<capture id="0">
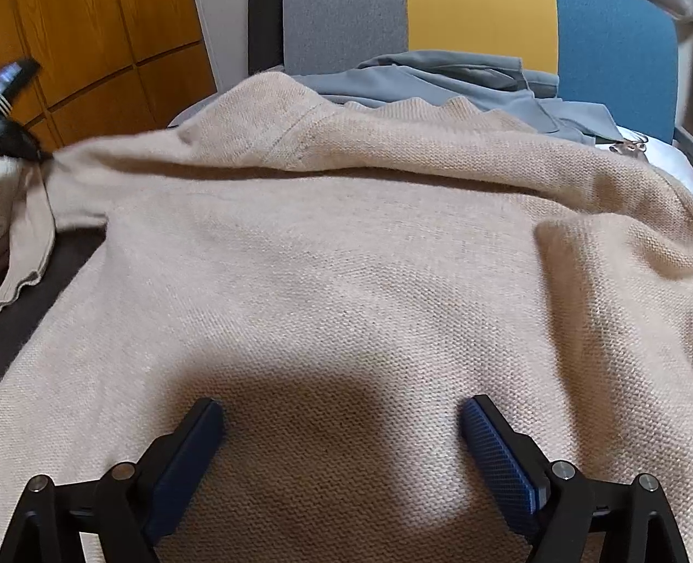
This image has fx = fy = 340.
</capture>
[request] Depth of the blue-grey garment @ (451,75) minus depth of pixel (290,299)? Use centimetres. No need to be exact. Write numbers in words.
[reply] Forty-six centimetres
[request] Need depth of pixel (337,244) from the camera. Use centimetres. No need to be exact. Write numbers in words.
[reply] Sixteen centimetres
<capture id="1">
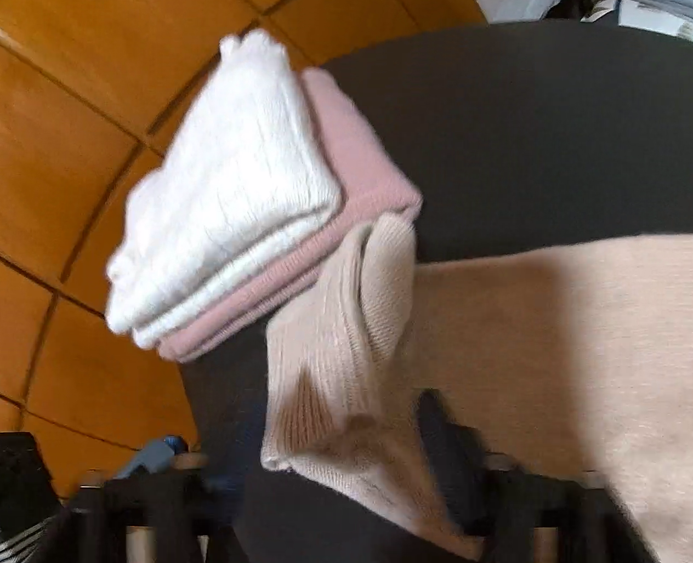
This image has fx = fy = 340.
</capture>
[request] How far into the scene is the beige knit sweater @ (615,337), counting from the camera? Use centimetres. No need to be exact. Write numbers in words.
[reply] Ten centimetres
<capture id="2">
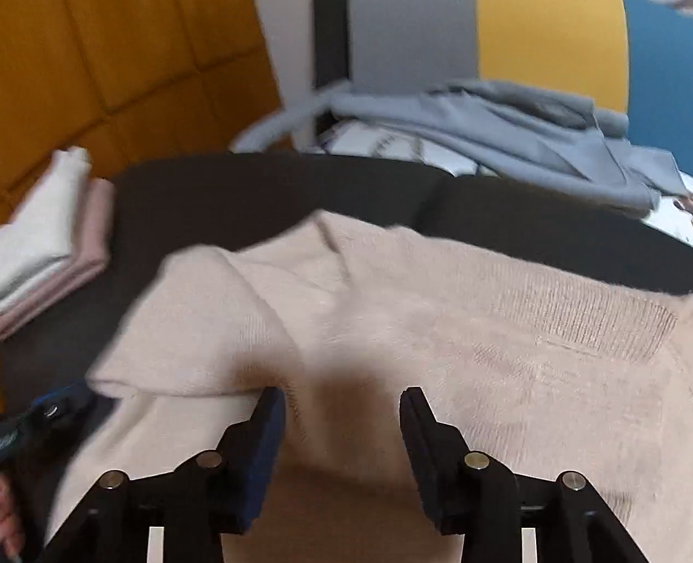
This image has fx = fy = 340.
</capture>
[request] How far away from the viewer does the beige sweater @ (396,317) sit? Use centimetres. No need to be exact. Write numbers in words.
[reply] Nineteen centimetres
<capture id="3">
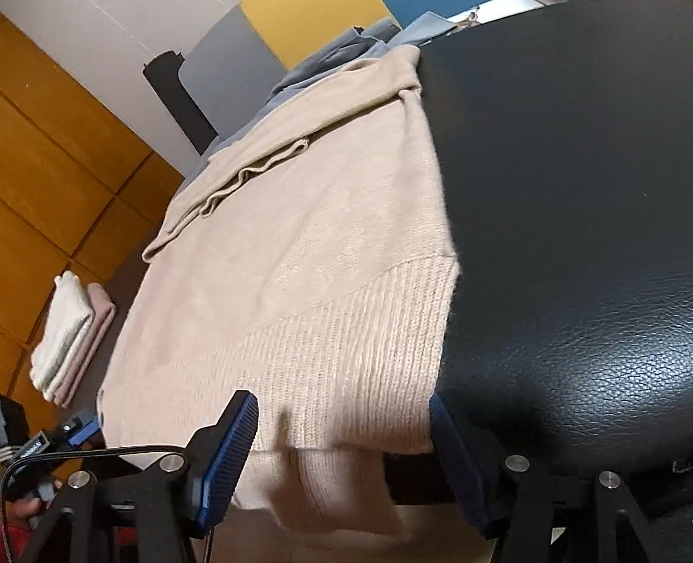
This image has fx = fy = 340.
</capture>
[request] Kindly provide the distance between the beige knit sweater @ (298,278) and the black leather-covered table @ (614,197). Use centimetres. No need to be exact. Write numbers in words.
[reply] Eighteen centimetres
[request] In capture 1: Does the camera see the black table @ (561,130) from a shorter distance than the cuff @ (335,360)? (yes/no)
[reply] No
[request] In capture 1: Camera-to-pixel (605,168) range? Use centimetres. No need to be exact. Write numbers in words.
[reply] Thirteen centimetres
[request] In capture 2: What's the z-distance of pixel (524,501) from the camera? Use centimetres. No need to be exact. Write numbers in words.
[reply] Six centimetres
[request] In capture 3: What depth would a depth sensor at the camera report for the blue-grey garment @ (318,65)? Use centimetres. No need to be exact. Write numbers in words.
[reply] Seventy-nine centimetres
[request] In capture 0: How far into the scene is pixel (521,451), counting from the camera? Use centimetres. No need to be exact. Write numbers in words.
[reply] Seven centimetres
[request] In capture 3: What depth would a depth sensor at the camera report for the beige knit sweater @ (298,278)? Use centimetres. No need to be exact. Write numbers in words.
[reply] Twenty centimetres
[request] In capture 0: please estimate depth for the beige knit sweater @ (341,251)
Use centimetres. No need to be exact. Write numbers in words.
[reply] Fifteen centimetres
